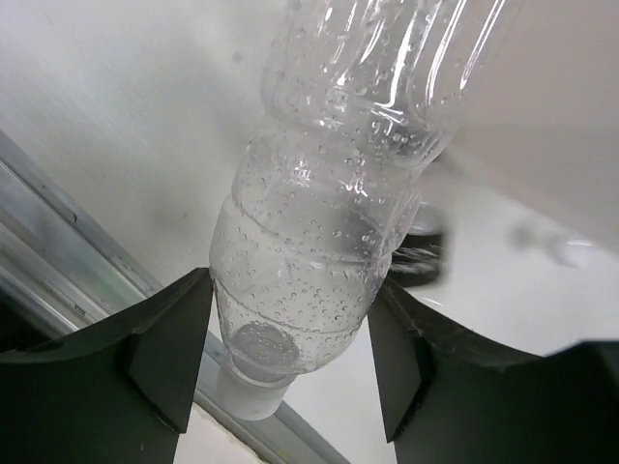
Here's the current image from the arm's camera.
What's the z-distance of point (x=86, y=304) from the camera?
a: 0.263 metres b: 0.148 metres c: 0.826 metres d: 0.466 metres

a

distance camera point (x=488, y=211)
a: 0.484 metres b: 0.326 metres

b

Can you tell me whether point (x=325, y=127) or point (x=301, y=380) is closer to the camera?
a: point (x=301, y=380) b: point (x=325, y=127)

b

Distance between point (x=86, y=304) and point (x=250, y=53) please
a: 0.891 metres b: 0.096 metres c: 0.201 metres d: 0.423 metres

c

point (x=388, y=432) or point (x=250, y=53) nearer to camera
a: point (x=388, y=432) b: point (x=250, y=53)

a

